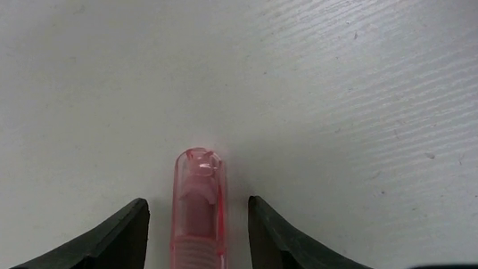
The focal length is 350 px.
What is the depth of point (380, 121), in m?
0.133
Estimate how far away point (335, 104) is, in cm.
13.6
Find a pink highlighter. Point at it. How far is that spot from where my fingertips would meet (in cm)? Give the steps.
Where the fingertips would meet: at (198, 204), depth ~ 14.9 cm
Pink highlighter: at (198, 241), depth ~ 14.6 cm
Forward = object depth - fingertip depth = 14.6 - 14.9 = -0.3 cm
Right of the fingertips ~ 0.0 cm
Down from the fingertips ~ 1.5 cm
Distance = sqrt(forward**2 + right**2 + down**2) = sqrt((-0.3)**2 + 0.0**2 + 1.5**2) = 1.5 cm
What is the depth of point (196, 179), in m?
0.150
